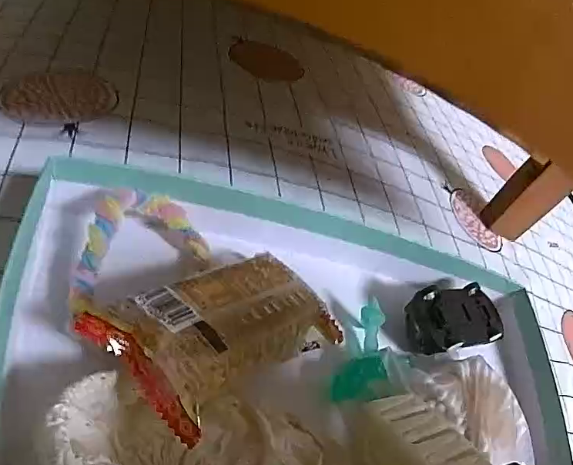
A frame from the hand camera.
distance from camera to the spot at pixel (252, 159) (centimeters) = 27.8
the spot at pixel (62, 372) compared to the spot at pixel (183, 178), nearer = spot at pixel (62, 372)
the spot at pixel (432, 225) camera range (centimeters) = 33.0
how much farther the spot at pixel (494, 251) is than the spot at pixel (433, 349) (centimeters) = 13.6
